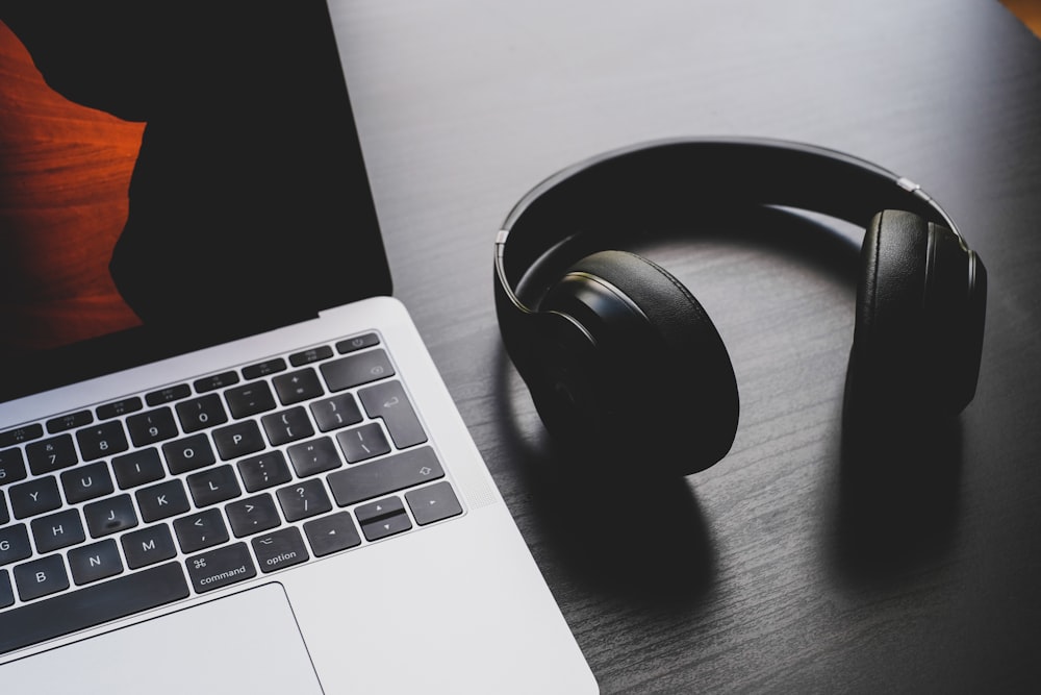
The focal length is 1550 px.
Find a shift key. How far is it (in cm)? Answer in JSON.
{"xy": [384, 475], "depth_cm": 55.1}
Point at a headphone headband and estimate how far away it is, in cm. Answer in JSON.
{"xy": [700, 188], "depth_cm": 66.0}
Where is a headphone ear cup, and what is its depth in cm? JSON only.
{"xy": [654, 357], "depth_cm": 50.6}
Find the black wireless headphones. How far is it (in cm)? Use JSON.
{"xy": [669, 343], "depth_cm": 50.6}
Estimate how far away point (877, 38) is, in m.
0.79
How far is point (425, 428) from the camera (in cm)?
56.5
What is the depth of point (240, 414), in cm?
57.4
